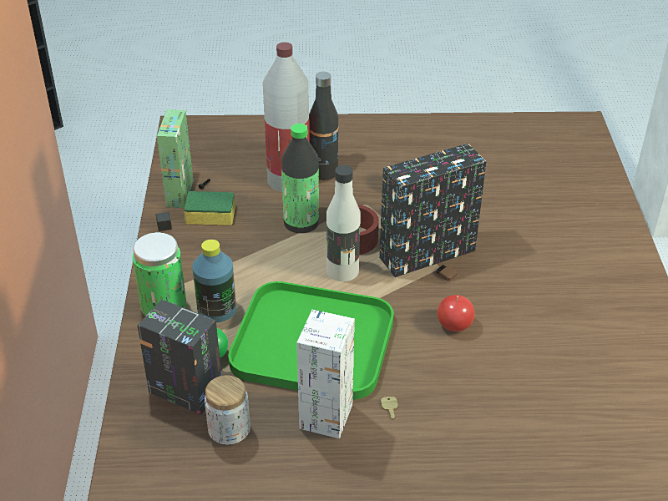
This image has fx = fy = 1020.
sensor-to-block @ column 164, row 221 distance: 2.0 metres
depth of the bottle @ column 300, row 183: 1.9 metres
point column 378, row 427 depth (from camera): 1.6 metres
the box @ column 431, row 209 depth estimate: 1.8 metres
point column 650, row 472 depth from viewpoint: 1.5 metres
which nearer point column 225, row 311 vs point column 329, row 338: point column 329, row 338
